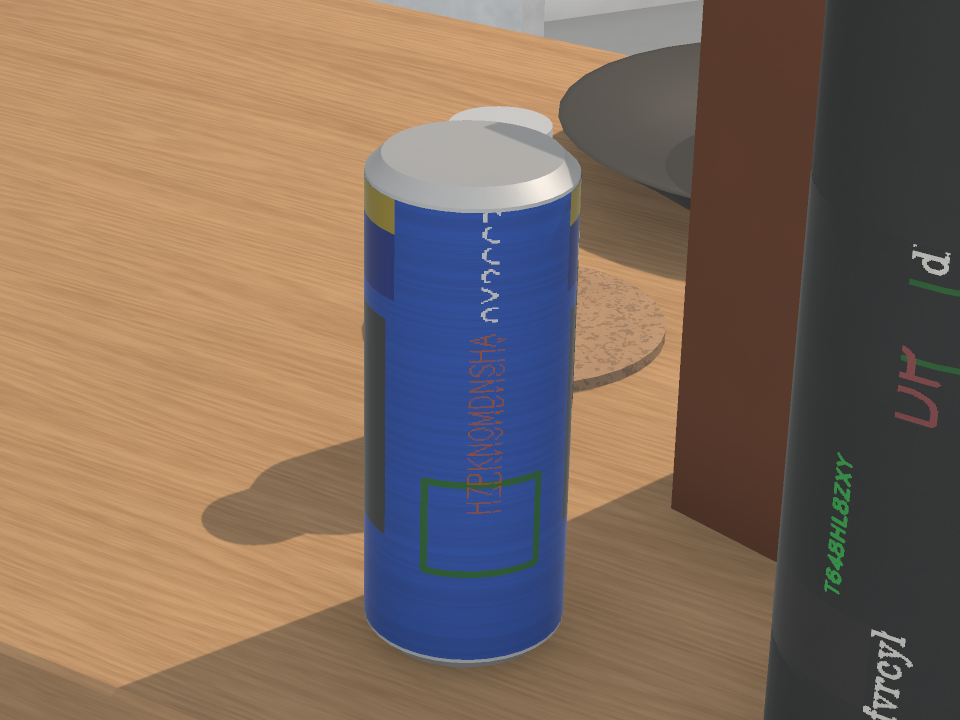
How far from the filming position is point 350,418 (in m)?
0.75

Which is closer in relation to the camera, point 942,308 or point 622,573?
point 942,308

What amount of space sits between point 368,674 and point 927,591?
0.544 feet

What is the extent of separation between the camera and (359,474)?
714 mm

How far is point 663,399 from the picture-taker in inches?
30.04

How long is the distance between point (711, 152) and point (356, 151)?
328mm

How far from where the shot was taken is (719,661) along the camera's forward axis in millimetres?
627

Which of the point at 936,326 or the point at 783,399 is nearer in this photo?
the point at 936,326

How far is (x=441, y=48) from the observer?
3.510ft

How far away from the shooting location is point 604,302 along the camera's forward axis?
81.9cm

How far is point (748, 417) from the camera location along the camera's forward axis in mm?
665

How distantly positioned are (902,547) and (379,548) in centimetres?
15.5

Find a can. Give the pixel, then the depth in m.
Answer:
(468,388), 0.582 m

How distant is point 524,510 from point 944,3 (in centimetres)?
19.3

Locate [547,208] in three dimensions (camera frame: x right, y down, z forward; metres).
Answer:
(0.016, -0.036, 0.569)

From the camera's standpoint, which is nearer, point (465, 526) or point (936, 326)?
point (936, 326)

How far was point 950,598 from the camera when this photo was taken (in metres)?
0.51

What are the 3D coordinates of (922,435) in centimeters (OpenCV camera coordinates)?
(9.2, 1.6, 50.0)
